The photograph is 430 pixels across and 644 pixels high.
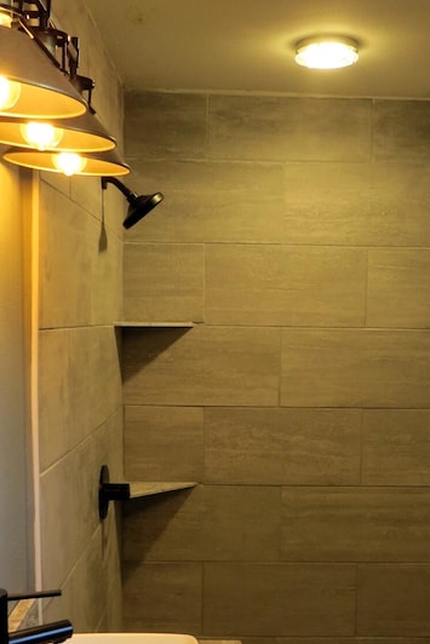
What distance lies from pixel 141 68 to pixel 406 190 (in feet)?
3.50

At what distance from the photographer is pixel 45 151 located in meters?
1.41

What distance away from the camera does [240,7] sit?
89.2 inches

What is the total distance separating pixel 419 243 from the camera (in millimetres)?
3115

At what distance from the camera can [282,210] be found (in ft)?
10.2

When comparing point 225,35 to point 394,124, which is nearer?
point 225,35

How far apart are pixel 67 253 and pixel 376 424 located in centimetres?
158

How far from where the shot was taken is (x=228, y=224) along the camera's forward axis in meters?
3.11

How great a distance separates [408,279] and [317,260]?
36 cm

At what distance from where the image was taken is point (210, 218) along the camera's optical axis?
3.11 metres

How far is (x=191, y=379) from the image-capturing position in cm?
311

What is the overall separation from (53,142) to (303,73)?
1761 mm

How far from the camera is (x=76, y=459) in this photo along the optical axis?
2157mm

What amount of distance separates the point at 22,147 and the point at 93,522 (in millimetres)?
1323

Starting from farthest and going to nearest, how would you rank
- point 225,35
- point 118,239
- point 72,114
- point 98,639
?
point 118,239 → point 225,35 → point 98,639 → point 72,114

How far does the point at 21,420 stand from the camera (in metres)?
1.63

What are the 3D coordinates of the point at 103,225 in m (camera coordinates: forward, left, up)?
(2.60, 0.35, 0.30)

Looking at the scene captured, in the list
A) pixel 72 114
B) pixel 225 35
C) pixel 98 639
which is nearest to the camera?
pixel 72 114

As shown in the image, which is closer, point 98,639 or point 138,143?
point 98,639

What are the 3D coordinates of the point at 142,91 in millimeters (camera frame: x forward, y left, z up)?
(3099, 265, 837)

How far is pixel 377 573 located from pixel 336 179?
1.54m

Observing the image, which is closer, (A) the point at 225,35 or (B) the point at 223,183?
(A) the point at 225,35

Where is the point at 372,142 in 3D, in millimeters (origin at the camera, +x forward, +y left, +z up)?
(3123, -592, 667)
